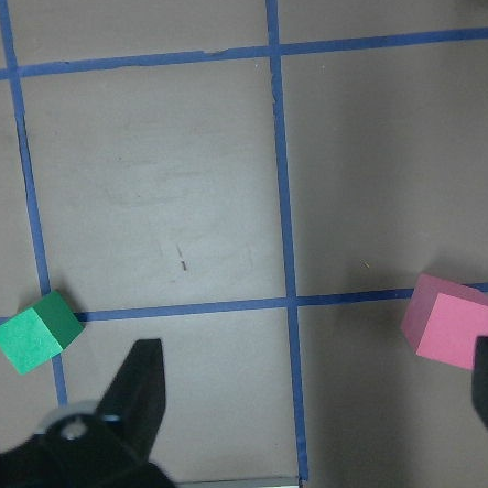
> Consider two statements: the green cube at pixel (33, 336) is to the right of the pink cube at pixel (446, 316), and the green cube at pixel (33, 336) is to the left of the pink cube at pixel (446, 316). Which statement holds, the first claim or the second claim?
the second claim
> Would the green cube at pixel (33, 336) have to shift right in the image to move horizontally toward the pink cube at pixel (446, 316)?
yes
